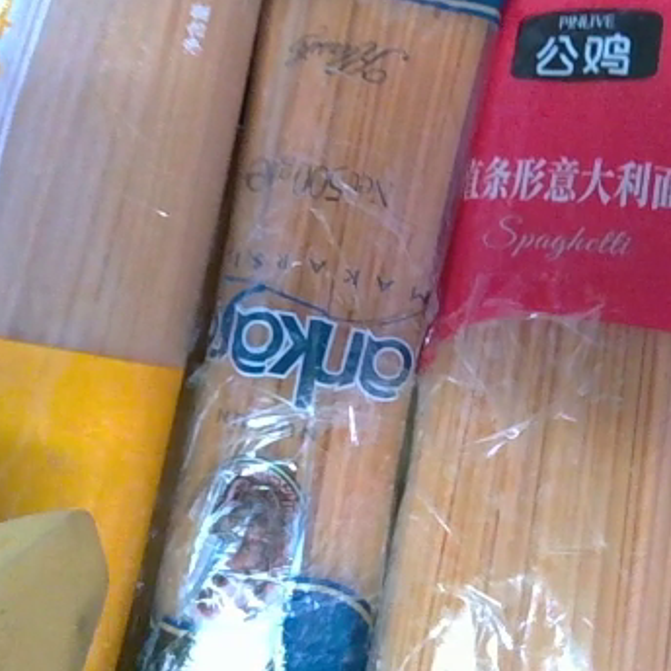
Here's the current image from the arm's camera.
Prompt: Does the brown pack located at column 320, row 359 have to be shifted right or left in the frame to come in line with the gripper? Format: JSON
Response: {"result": "right"}

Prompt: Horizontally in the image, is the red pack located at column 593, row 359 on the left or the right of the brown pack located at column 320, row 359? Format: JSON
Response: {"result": "right"}

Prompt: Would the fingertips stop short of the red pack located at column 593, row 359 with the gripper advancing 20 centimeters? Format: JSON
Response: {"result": false}

